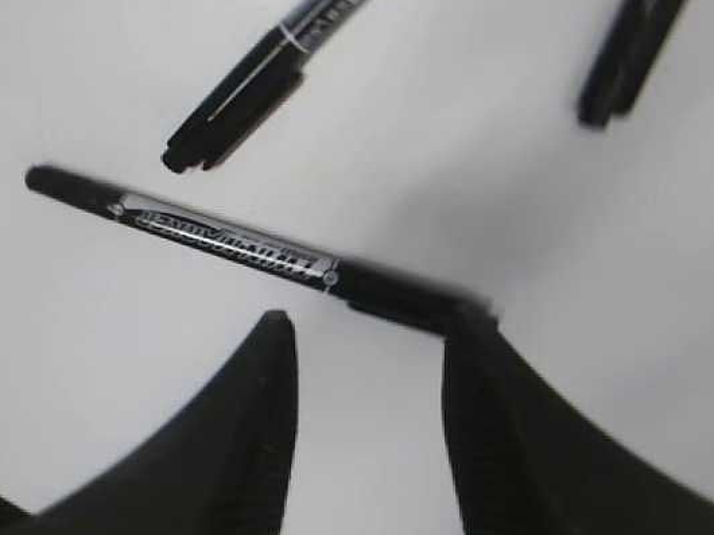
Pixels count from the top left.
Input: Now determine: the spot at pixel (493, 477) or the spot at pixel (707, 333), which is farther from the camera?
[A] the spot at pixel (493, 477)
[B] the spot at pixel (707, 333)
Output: [B] the spot at pixel (707, 333)
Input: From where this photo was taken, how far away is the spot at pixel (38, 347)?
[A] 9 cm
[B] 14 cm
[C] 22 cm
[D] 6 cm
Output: [C] 22 cm
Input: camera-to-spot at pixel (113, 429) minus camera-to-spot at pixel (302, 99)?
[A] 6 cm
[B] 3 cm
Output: [A] 6 cm
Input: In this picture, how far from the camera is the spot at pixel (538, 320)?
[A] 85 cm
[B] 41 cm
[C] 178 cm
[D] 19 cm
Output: [D] 19 cm
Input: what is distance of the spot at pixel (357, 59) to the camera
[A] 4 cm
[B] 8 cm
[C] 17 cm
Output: [C] 17 cm
